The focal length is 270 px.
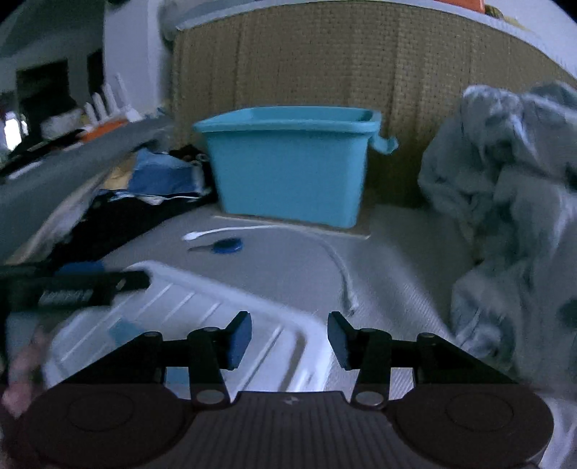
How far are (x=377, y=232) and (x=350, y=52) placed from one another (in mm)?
357

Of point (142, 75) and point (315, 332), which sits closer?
point (315, 332)

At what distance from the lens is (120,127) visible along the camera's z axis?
1.533ft

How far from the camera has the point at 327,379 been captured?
0.185m

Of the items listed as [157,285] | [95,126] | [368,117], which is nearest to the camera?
[157,285]

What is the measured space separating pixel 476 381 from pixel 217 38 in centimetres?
68.6

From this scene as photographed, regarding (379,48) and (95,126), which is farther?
(95,126)

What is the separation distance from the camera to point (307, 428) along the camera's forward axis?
0.045 meters

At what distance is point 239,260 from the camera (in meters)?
0.319

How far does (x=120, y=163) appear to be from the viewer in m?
0.412

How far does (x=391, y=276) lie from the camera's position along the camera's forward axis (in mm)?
282

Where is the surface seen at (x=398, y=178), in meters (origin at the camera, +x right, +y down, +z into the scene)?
(0.205, -0.149, 0.462)

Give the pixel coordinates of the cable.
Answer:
(335,260)

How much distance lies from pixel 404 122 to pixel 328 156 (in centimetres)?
23.6

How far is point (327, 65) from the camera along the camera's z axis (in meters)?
0.418

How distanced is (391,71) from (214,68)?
1.247 feet

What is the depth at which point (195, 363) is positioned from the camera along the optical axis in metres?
0.069

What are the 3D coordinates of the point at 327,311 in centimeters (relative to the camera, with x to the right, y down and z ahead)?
(3.6, 5.1, 25.0)
